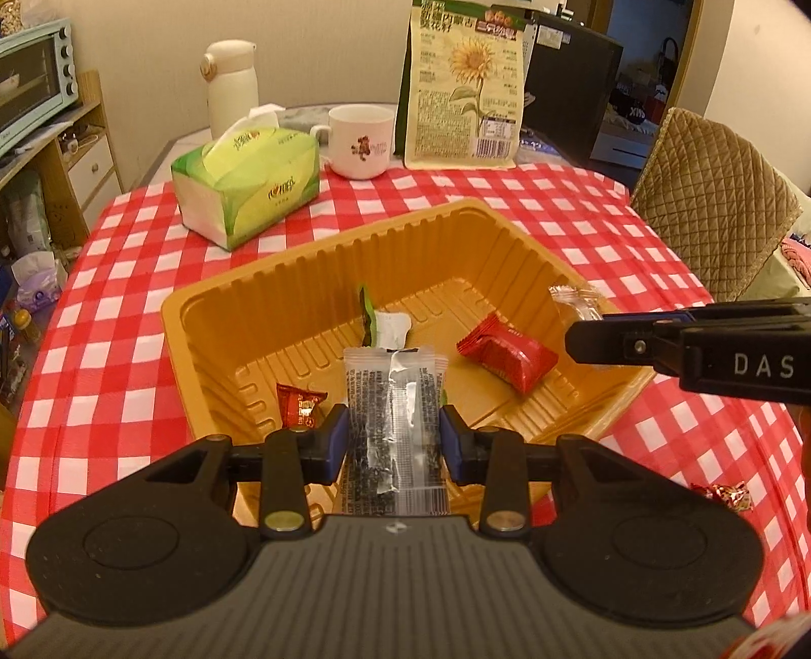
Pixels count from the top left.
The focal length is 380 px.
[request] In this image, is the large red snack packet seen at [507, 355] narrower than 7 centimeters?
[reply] Yes
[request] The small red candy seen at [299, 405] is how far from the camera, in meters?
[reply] Around 0.223 meters.
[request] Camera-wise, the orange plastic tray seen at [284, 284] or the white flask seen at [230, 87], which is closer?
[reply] The orange plastic tray is in front.
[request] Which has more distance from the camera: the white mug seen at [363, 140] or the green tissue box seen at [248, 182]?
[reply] That would be the white mug.
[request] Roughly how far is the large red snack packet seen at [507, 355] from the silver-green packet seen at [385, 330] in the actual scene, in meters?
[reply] The distance is about 0.088 meters.
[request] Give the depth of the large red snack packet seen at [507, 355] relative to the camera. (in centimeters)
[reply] It's about 25.5 centimeters away.
